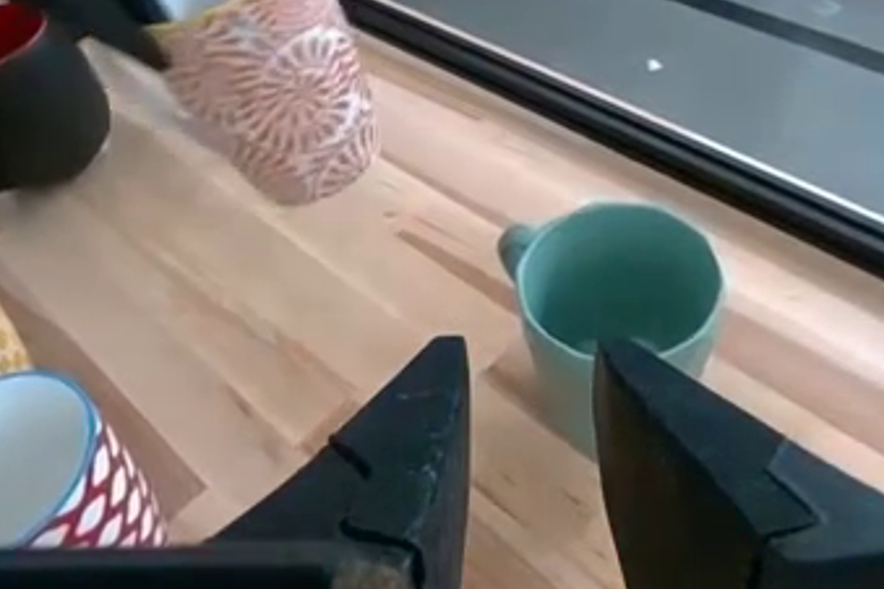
Question: Sideways and up-down adjustment to point the claw at the red-and-white patterned mug at (11, 470)?
Answer: 20.2 cm to the left; 16.8 cm down

Question: How far ahead, along the approach direction, is the red-and-white patterned mug at (11, 470) from the gripper fingers?
Answer: ~20.4 cm

Question: Measure how far the green mug at (614, 272) is from the gripper's fingertips.
Answer: ~31.2 cm

